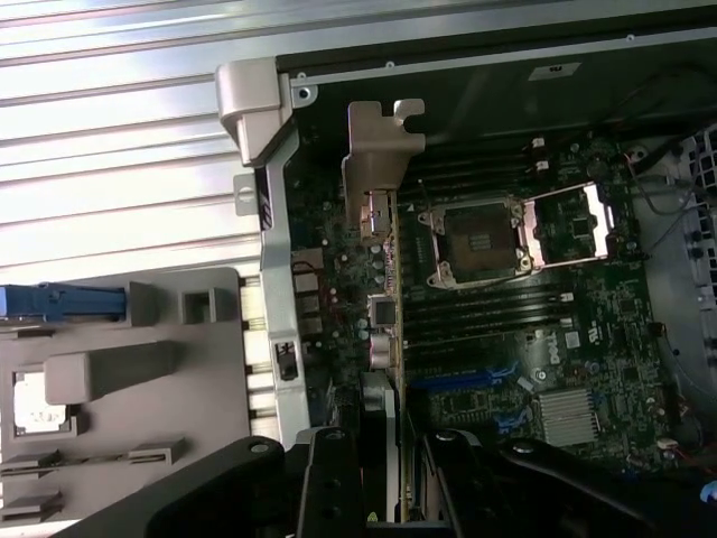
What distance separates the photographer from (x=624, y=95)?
13.07 inches

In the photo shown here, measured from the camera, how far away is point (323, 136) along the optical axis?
0.34m

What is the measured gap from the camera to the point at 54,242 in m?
0.41

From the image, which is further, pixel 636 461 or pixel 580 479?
pixel 636 461

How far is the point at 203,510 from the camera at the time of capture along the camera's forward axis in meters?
0.08

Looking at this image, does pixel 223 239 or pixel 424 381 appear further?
pixel 223 239

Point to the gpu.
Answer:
(384,280)

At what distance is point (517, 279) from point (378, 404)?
0.28 meters

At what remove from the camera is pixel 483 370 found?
376 millimetres

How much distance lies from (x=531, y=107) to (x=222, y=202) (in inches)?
10.86

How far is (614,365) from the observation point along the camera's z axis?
0.38m

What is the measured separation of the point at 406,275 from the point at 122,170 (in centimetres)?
28.2

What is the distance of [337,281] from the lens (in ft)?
1.25

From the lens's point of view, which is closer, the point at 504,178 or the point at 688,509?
the point at 688,509

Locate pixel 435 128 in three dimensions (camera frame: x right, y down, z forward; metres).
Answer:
(0.064, -0.119, 0.359)

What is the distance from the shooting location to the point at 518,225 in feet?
1.26

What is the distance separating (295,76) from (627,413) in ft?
1.23

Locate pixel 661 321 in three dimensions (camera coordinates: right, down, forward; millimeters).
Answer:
(274, 42, 394)
